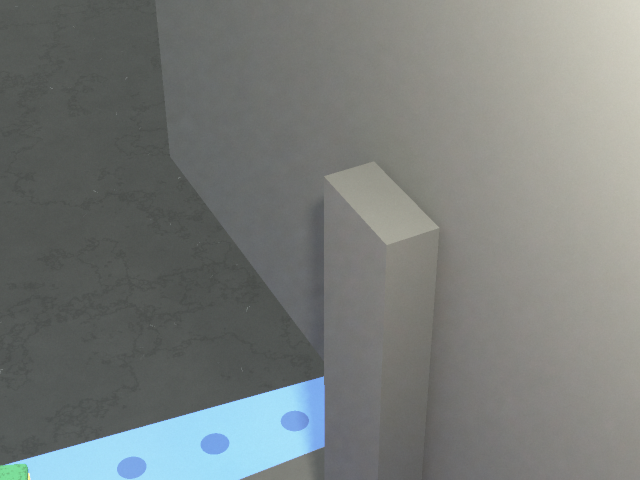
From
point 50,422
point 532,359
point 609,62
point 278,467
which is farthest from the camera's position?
point 50,422

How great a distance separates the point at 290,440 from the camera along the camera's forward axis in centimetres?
78.3

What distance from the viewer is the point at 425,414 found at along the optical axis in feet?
1.85

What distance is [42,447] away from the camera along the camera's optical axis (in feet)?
5.51

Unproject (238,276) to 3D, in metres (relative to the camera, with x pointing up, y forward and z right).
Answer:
(-0.059, 1.971, -0.132)

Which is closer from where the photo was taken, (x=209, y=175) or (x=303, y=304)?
(x=303, y=304)

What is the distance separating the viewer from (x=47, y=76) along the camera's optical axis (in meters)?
2.48

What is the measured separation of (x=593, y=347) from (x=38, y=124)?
203.5 cm

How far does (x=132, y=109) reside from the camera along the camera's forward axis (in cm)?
238.0

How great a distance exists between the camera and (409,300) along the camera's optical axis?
51.5 cm

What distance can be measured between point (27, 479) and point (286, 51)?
303mm

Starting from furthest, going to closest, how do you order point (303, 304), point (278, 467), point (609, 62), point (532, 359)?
point (278, 467), point (303, 304), point (532, 359), point (609, 62)

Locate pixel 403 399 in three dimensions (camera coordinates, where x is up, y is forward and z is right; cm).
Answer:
(-7.2, 55.1, 3.8)

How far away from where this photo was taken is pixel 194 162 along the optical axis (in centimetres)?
78.9

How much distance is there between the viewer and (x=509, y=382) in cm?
48.6

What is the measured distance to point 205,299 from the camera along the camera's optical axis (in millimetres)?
1926

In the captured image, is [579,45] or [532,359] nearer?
[579,45]

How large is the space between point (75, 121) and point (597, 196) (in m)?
2.04

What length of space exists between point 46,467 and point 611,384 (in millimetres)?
451

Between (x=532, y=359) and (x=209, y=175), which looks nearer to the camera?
(x=532, y=359)

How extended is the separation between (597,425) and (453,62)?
0.14 m

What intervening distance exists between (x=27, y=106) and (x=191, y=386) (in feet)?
2.86

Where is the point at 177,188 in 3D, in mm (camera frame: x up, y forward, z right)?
(92, 2167, -254)
